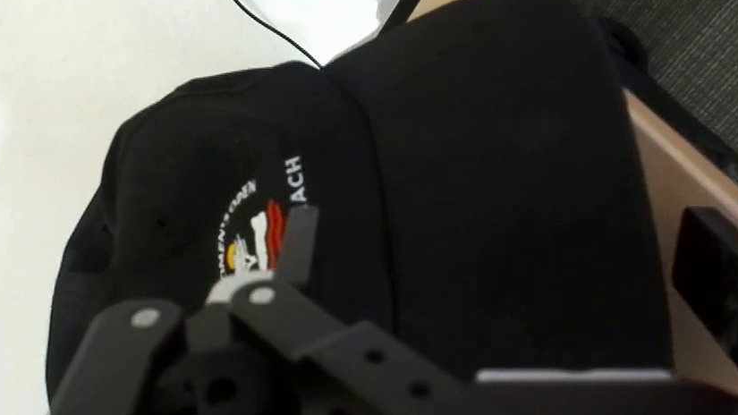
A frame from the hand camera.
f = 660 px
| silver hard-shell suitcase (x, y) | can't see any silver hard-shell suitcase |
